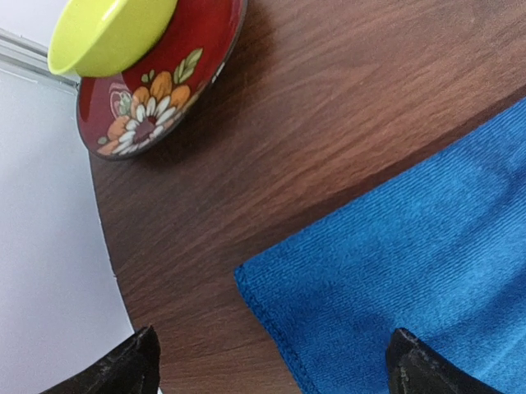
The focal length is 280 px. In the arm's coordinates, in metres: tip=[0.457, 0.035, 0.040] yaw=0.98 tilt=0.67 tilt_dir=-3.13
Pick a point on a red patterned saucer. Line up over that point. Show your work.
Red patterned saucer: at (128, 110)
Where the gripper would land: (292, 331)
Error right in the image ≈ -0.112 m
Error up in the image ≈ 0.124 m
Image right, in the arm's axes = (cos(yaw), sin(yaw)) = (cos(0.98), sin(0.98)) = (0.557, 0.830)
Image up, in the arm's axes = (-sin(yaw), cos(yaw)) = (-0.830, 0.557)
Move = error right × image right + error up × image up = -0.112 × (0.557, 0.830) + 0.124 × (-0.830, 0.557) = (-0.165, -0.024) m
Goal = tip + move = (0.457, 0.035) + (-0.165, -0.024) = (0.292, 0.011) m
Distance to move = √((-0.165)² + (-0.024)²) = 0.167 m
Lined up already (within 0.02 m)? 0.167 ≥ 0.02, so no
